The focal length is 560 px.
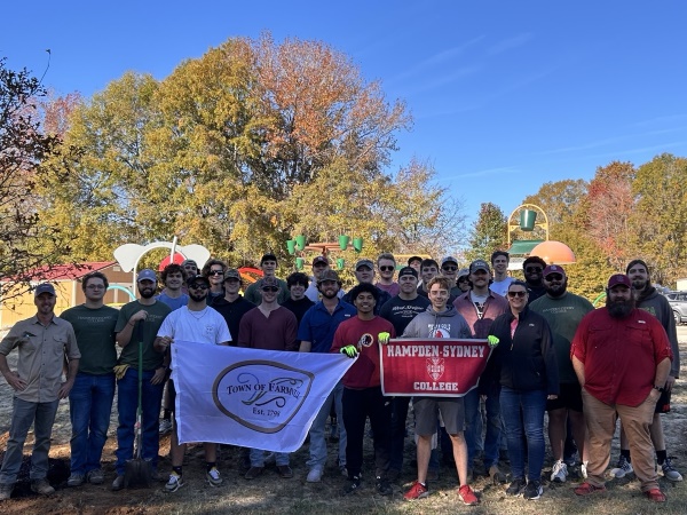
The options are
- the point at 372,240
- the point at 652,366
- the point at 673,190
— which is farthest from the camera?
the point at 673,190

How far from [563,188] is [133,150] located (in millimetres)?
51681

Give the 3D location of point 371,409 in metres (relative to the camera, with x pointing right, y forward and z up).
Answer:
(0.27, 5.32, -1.45)

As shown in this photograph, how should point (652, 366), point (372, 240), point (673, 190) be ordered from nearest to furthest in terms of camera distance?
point (652, 366) → point (372, 240) → point (673, 190)

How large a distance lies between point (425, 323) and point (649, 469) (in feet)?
8.04

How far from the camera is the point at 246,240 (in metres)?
26.8

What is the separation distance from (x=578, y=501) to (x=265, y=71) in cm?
2761

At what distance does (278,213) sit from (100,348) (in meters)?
21.8

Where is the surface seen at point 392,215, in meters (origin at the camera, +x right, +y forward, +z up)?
(2.36, 26.92, 2.02)

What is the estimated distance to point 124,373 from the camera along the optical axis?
544 cm

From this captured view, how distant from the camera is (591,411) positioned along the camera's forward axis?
5234mm

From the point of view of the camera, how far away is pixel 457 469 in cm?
538

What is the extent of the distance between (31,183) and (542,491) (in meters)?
5.72

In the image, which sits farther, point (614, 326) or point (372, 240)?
point (372, 240)

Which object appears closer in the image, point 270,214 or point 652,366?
point 652,366

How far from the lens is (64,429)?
7.82 m

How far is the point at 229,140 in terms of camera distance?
1111 inches

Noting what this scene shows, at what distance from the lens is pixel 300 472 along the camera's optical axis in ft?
19.3

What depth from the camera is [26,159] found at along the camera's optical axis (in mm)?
5539

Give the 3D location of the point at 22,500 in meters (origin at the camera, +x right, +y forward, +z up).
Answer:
(-2.91, 5.04, -2.21)

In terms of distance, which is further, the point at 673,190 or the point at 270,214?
the point at 673,190

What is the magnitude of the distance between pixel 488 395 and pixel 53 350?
14.2ft

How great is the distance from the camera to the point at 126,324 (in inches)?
214
